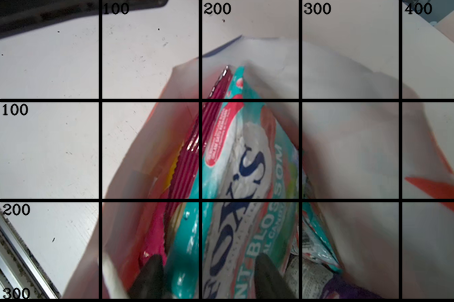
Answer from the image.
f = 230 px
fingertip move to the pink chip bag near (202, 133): Left 0 centimetres, up 4 centimetres, forward 4 centimetres
